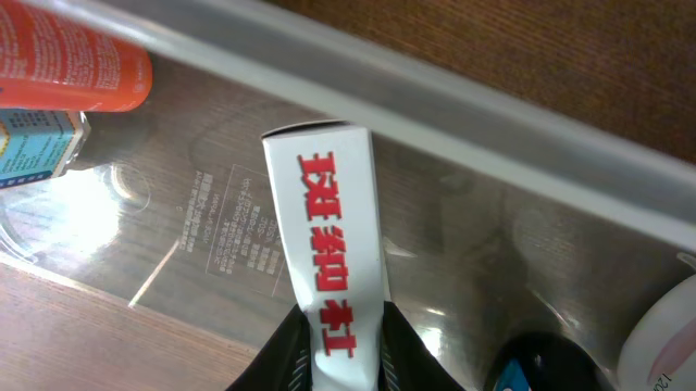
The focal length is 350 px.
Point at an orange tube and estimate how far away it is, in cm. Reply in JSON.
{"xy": [71, 70], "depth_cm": 8.5}
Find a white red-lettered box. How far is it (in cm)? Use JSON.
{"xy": [320, 151], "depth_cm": 7.6}
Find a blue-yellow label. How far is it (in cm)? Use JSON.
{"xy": [37, 131], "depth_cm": 10.3}
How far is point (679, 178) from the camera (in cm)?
12.2
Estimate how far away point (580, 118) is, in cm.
11.9
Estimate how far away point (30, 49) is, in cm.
7.5
